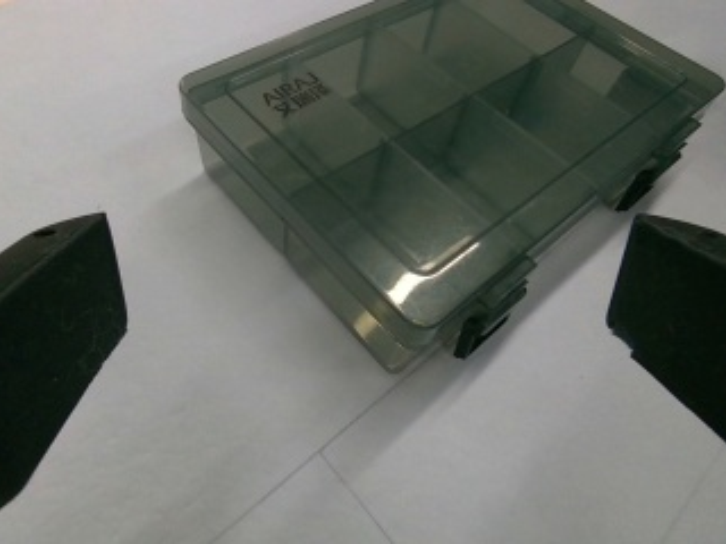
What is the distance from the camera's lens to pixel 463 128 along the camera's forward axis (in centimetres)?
21.7

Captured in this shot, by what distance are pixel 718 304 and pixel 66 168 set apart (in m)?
0.232

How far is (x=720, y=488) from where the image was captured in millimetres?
176

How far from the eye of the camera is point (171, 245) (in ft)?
0.643

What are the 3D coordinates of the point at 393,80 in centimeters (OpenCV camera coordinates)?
(1.4, -9.2, 23.6)

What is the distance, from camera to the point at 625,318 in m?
0.090

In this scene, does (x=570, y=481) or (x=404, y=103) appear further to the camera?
(x=404, y=103)

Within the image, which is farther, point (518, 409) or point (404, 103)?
point (404, 103)

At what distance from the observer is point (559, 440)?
17.6cm

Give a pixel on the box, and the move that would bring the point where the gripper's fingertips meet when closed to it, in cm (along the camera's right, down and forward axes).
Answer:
(443,159), offset (3.9, -4.8, 12.6)

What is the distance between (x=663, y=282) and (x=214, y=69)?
173 millimetres

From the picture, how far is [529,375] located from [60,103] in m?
0.245

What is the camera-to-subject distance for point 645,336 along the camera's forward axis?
8.6cm

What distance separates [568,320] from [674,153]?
89 mm

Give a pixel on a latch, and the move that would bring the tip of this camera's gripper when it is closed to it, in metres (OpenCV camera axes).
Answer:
(482,329), offset (0.041, 0.024, 0.059)

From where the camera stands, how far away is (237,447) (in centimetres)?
15.8

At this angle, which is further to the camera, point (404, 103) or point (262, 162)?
point (404, 103)

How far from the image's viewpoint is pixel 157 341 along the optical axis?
17.4 centimetres

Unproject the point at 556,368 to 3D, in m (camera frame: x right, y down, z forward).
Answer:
(0.074, 0.037, 0.192)
